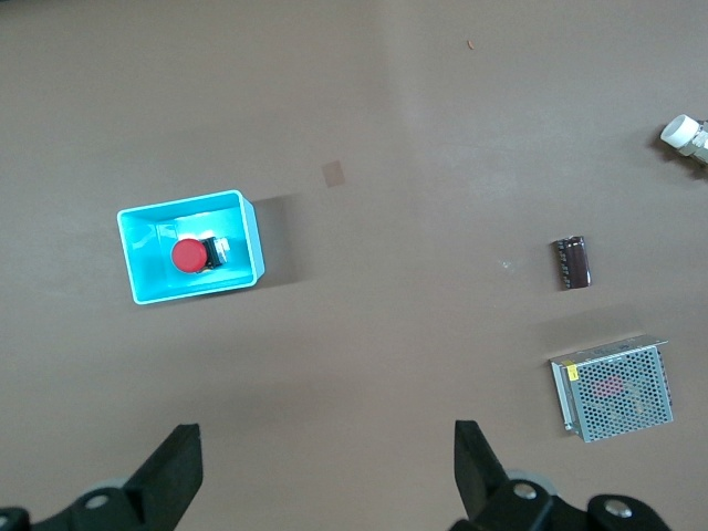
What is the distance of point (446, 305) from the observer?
1.791 feet

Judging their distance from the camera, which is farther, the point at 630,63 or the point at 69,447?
the point at 69,447

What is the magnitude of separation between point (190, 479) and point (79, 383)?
533mm

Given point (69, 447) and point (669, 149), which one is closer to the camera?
point (669, 149)

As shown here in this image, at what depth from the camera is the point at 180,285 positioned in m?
0.549

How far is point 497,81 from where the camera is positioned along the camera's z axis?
20.72 inches

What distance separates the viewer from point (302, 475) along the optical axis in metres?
0.565

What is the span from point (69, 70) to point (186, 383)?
426 mm

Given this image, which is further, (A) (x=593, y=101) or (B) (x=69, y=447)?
(B) (x=69, y=447)

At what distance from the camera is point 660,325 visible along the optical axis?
0.541 m

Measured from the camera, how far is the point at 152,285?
51.6cm

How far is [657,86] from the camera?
1.711 ft

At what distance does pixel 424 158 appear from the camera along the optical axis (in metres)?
0.535

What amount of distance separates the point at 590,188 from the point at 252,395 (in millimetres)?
504

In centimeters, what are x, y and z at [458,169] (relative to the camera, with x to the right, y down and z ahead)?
(12.6, -12.6, 53.4)

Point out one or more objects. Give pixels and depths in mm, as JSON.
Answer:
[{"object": "cyan box", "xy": [249, 226], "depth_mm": 497}]

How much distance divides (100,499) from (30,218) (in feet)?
1.931

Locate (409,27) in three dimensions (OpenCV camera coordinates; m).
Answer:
(0.065, -0.300, 0.524)
